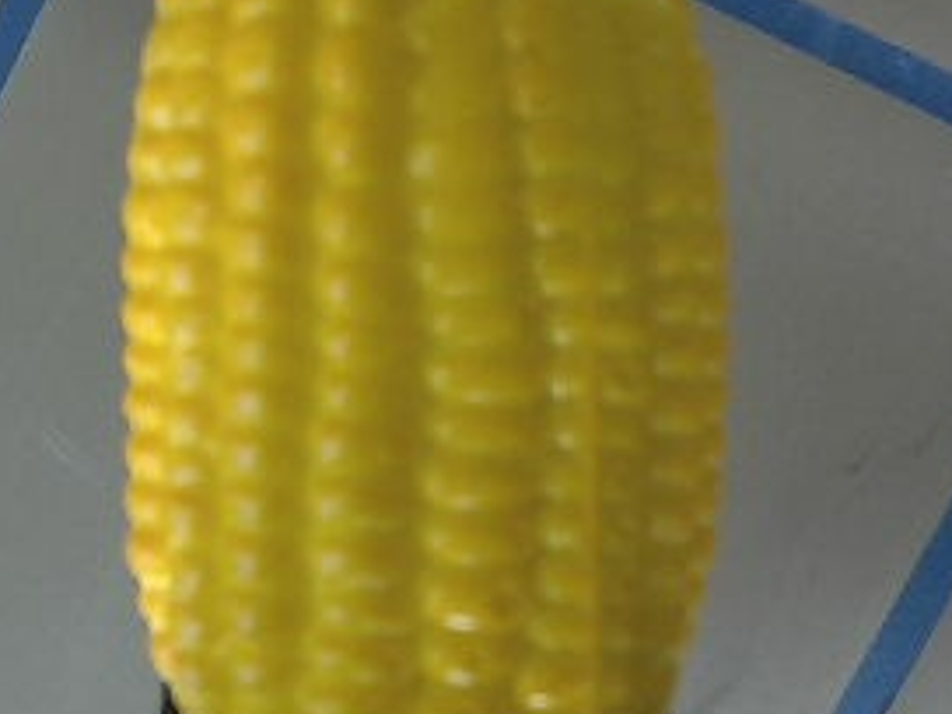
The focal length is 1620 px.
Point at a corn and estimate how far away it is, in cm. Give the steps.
Position in the image: (425, 239)
Edges: (131, 453), (715, 453)
Size in the image = 715 - 131 = 584 px
Physical size ≈ 4.9 cm
Depth = focal length × physical size / size in the image = 1620 × 4.9 / 584 = 13.6 cm
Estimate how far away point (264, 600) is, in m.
0.132
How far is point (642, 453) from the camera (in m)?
0.131
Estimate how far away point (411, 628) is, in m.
0.129
